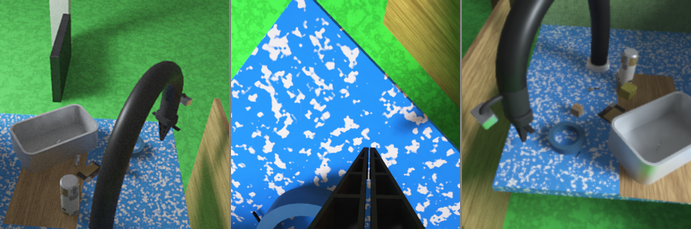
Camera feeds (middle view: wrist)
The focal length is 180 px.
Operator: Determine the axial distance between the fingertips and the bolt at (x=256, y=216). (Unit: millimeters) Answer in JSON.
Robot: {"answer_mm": 19}
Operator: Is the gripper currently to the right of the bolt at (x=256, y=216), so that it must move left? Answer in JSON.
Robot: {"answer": true}
